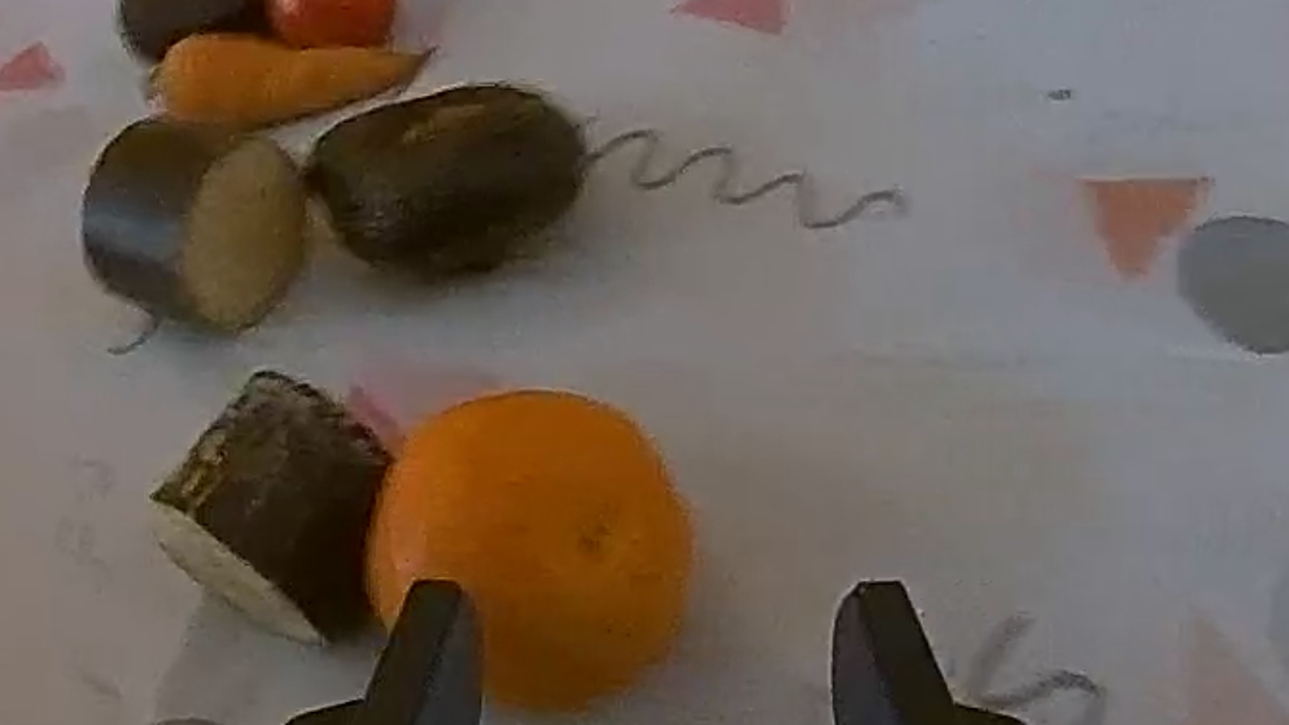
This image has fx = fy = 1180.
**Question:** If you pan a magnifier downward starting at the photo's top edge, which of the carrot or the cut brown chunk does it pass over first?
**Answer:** the carrot

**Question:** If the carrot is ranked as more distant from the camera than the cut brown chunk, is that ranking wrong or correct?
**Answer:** correct

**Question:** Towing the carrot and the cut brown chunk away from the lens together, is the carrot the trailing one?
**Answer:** no

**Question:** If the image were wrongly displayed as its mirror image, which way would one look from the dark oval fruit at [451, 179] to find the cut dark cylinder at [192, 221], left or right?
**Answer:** right

